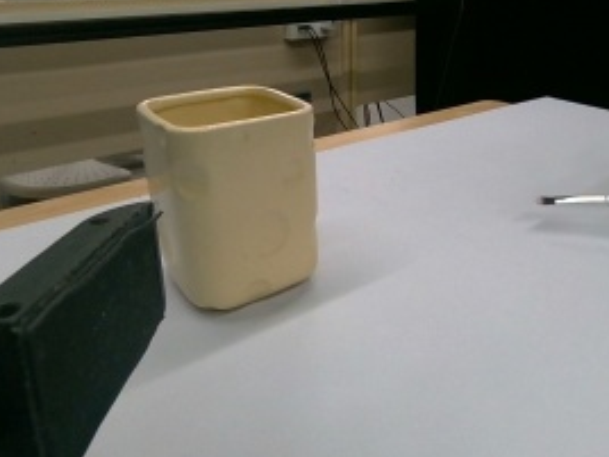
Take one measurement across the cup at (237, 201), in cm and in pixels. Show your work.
Physical size: about 13.1 cm
Edges: (221, 90), (252, 299)
Size in the image = sqrt((252 - 221)^2 + (299 - 90)^2) = 211 px
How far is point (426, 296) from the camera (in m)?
0.293
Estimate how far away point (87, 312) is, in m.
0.068
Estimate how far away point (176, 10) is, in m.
1.349
